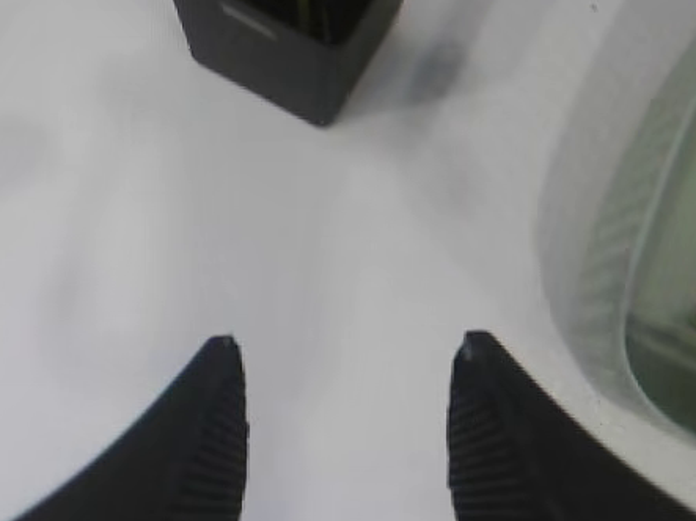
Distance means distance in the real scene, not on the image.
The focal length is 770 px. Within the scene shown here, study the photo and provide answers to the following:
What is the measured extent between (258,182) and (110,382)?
0.106m

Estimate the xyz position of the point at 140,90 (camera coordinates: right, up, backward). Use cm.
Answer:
(-9.5, 7.8, -35.0)

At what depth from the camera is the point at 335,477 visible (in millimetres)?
334

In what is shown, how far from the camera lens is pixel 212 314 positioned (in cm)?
34.0

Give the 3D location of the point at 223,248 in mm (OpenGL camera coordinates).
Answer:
(-55, 5, -343)

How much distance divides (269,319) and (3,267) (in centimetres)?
11.7

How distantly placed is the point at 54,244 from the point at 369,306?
0.141 m

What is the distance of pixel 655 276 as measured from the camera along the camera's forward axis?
1.148 feet

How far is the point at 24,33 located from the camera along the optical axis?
13.84 inches

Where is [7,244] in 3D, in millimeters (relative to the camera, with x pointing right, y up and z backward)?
(-148, 7, -339)

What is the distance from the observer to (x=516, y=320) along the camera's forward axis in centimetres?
34.5

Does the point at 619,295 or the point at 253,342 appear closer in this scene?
the point at 619,295

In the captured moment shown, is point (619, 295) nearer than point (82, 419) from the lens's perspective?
Yes

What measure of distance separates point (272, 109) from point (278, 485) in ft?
0.541

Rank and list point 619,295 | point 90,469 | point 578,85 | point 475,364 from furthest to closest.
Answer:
1. point 578,85
2. point 619,295
3. point 475,364
4. point 90,469

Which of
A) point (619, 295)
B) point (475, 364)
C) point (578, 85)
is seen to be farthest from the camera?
point (578, 85)

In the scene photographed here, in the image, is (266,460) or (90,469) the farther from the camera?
(266,460)

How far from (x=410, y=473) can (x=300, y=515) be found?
0.049 meters

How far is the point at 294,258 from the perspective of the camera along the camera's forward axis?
344 millimetres

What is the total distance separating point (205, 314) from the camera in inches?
13.36

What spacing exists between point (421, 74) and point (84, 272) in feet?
0.580

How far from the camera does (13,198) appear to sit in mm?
341

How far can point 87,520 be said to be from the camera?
0.242 ft
